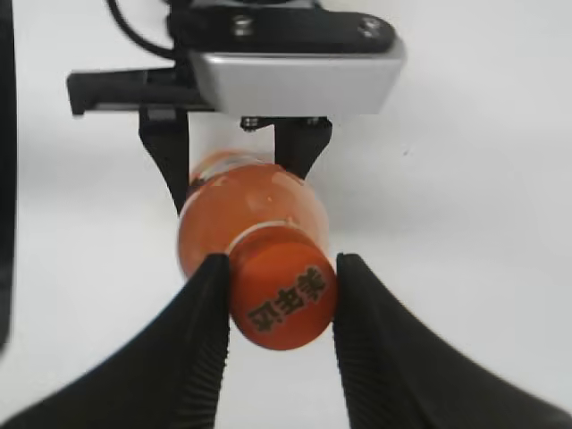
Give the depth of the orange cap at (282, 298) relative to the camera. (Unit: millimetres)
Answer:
110 millimetres
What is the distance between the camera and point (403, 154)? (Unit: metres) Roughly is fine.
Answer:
0.37 metres
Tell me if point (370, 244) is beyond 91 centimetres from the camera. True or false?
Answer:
False
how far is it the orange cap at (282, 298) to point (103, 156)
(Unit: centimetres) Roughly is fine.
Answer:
25 centimetres
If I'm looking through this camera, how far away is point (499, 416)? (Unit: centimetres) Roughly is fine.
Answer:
6 centimetres
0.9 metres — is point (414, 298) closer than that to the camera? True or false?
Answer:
True
